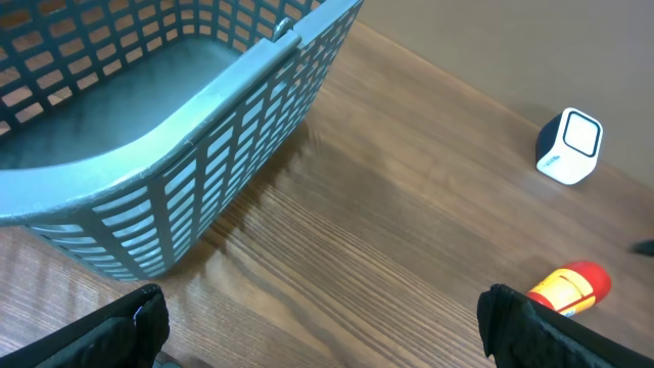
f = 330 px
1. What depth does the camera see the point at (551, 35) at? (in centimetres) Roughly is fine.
61
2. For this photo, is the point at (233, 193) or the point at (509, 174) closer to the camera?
point at (233, 193)
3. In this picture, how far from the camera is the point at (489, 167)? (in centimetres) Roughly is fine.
61
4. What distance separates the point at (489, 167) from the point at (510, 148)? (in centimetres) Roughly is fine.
9
